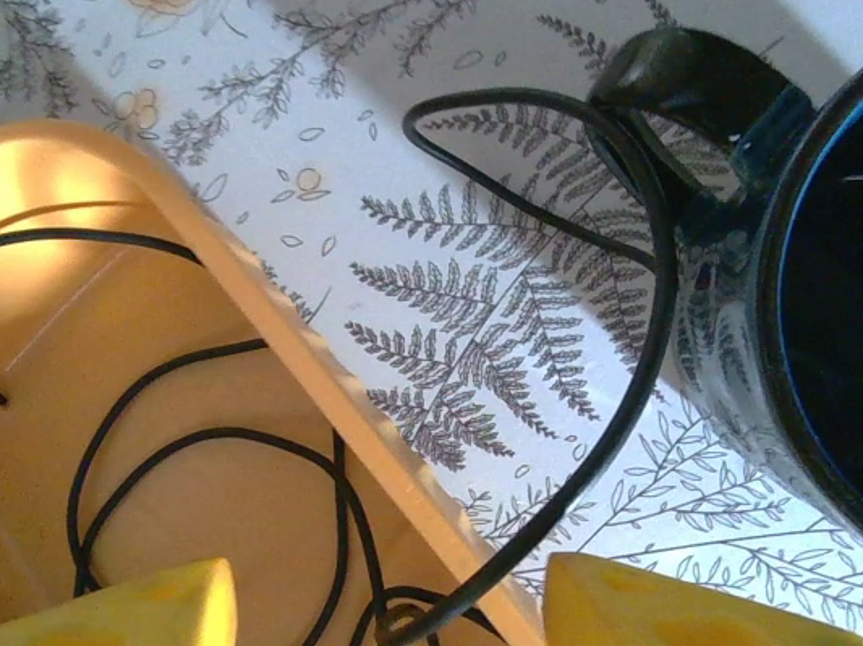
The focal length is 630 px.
> What is the two-direction offset between the gripper axis and the dark blue cup at (x=831, y=284)? No need to be exact.
Right: 109 mm / up: 21 mm.
> What forward distance along the tool axis separates the fingertips from the dark blue cup at (x=831, y=284)? No need to be exact.
74 mm.
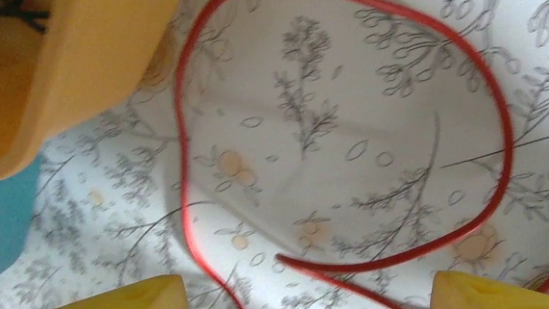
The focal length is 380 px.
> What is the two-direction offset between the gripper axis and the orange tray at (x=81, y=34)? No need to be exact.
Left: 58 mm / up: 58 mm.
> What forward distance along the tool axis separates the fingertips from the orange tray at (x=81, y=34)? No need to be exact.
29 mm.
